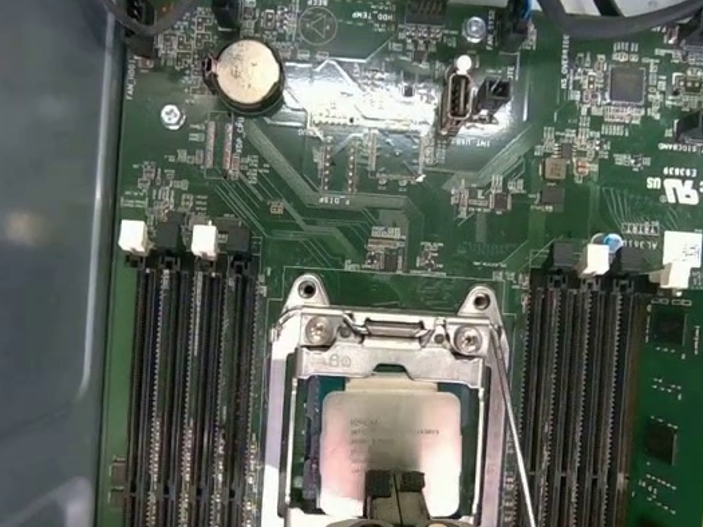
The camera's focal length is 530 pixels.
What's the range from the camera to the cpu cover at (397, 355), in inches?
About 6 inches.
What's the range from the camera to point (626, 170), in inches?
About 7 inches.
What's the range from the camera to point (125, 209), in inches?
About 7 inches.
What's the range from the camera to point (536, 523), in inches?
About 7 inches.
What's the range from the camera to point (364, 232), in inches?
About 7 inches.
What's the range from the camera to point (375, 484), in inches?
About 6 inches.
